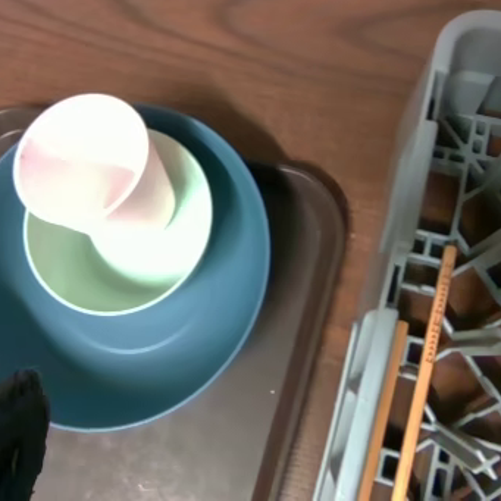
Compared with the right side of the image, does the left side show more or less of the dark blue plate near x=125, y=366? More
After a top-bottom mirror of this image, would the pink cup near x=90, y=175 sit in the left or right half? Left
